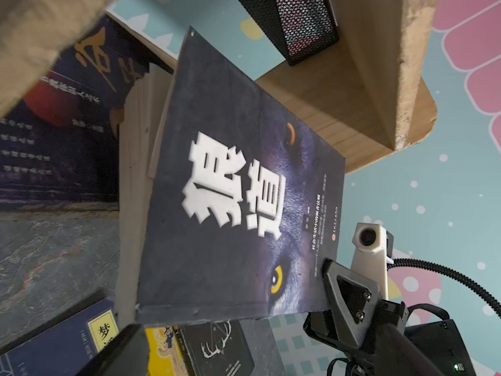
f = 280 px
Question: If the left half of the photo were blacked out, could you still see the yellow book at x=168, y=375?
Answer: no

Question: After turning the picture upside down, would the topmost book at x=235, y=203 end up nearer the top edge than the yellow book at x=168, y=375?
Answer: no

Question: Would a small pan to the right move the yellow book at x=168, y=375 closer to the edge of the picture?
Answer: yes

Question: With depth measured from the camera, does `depth(the topmost book at x=235, y=203) > depth(the yellow book at x=168, y=375)` hold?
Answer: no

